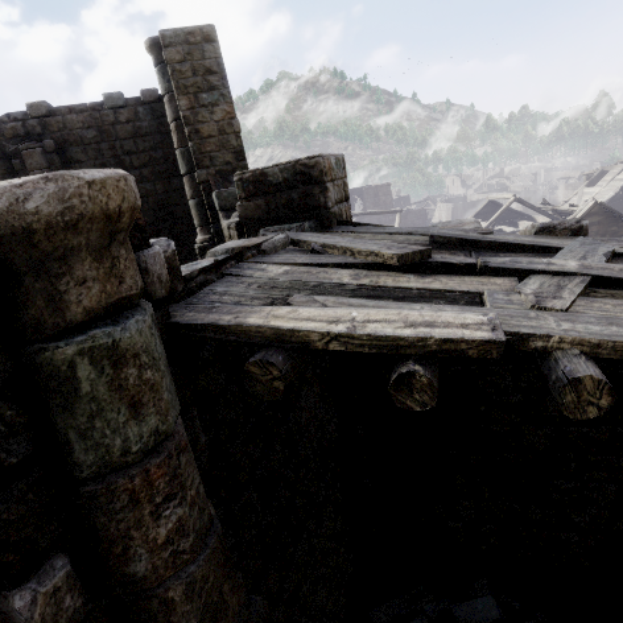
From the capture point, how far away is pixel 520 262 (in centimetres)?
350

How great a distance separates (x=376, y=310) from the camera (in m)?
2.39

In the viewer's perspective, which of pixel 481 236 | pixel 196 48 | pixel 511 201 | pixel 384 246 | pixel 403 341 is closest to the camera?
pixel 403 341

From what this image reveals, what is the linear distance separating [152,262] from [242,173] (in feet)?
13.1

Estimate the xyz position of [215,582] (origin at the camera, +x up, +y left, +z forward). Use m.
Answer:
(-1.41, 0.50, 2.09)

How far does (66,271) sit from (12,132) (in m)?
15.6

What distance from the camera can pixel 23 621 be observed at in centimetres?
146

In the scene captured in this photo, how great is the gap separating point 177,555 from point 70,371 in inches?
39.6

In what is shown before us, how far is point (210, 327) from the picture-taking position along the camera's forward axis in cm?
233

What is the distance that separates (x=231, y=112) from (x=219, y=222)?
8.69ft

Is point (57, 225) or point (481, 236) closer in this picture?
point (57, 225)

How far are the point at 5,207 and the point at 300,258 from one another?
8.95 feet

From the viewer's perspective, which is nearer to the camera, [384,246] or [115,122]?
[384,246]

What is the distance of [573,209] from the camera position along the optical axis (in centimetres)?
3372

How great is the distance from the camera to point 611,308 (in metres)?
2.66

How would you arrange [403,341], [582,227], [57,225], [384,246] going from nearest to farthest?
[57,225] → [403,341] → [384,246] → [582,227]

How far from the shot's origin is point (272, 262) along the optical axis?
384 cm

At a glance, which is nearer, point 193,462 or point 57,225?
point 57,225

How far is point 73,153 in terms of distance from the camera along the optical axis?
14141 millimetres

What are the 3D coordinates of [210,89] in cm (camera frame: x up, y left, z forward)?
(533, 244, 1050)

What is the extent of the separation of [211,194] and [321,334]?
9690mm

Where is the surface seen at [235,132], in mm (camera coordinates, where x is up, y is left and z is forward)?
(4449, 1909, 10843)

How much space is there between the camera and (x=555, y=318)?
8.04ft
